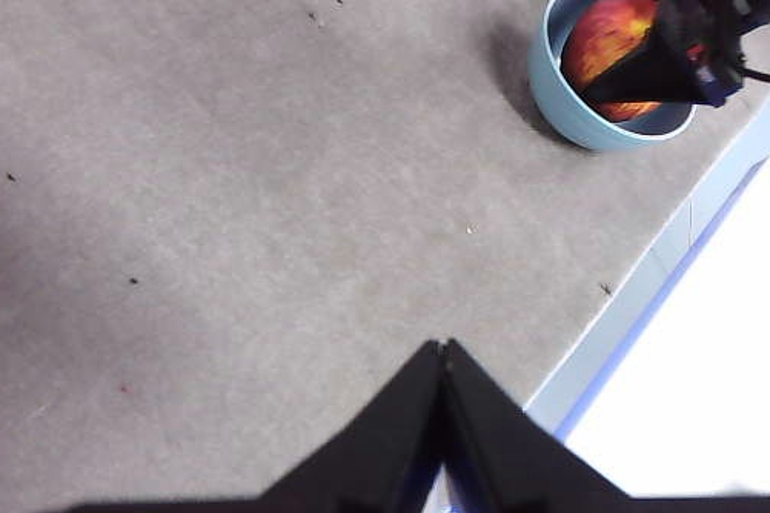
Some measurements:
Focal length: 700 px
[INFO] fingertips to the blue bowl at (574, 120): 13.3 inches
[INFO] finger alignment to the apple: 4.0 inches right, then 1.3 inches up
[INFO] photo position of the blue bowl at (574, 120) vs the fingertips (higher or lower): higher
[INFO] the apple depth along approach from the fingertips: 13.0 inches
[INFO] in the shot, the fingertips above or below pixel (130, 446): above
